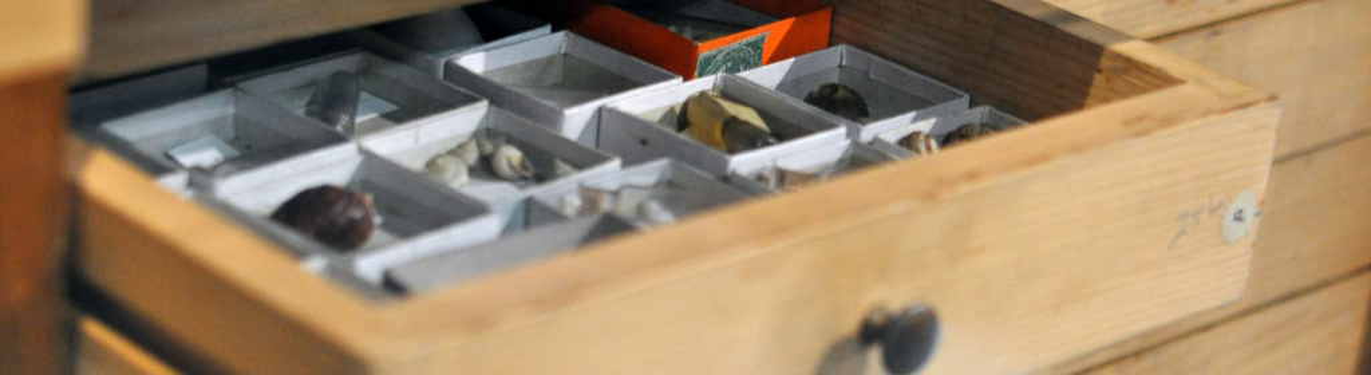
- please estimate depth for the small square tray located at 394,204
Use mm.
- ~776 mm.
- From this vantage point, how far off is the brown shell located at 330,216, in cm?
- ~73.4 cm.
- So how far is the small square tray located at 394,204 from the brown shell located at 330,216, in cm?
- ~4.5 cm.
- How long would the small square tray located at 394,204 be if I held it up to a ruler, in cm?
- ~9.7 cm.
